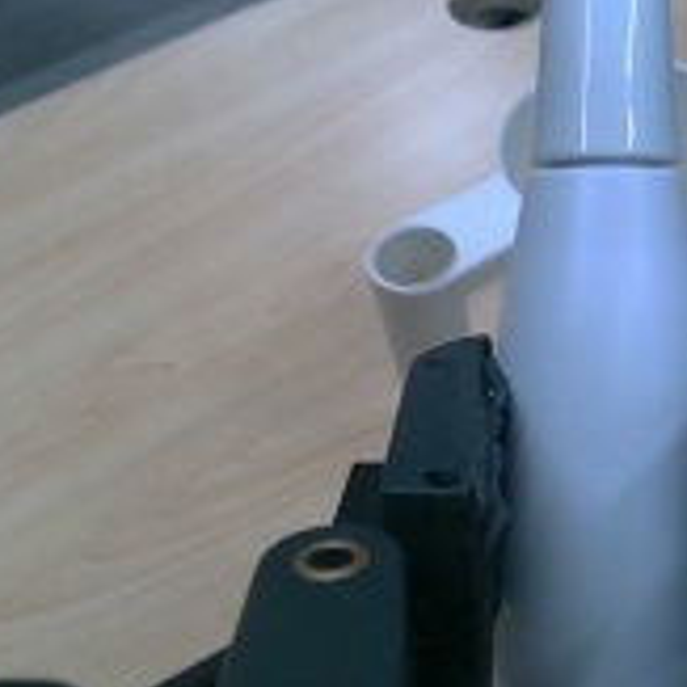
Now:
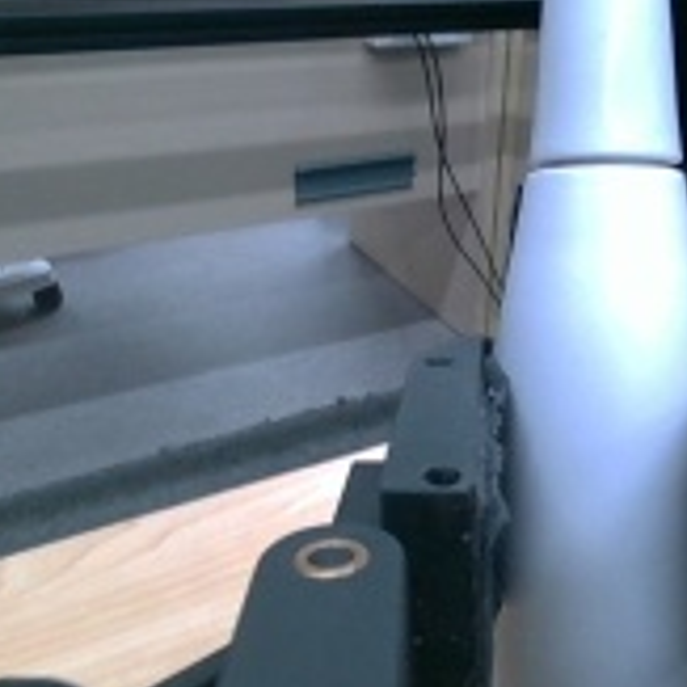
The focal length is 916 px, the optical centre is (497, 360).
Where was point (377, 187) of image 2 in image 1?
out of view
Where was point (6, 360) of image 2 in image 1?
out of view
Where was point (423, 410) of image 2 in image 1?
on the gripper
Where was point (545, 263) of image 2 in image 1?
moved
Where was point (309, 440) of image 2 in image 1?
hidden
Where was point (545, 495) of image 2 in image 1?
moved
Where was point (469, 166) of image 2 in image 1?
out of view
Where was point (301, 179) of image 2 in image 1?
out of view
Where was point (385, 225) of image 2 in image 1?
out of view
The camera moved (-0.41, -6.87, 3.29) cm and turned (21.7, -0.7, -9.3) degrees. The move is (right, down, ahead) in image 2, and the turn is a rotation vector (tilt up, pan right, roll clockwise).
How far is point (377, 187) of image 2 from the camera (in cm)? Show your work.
Same point in image 1: out of view, so can't triangulate
Depth: about 158.7 cm
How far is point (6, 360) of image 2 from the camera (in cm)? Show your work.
Same point in image 1: out of view, so can't triangulate
Depth: about 162.8 cm
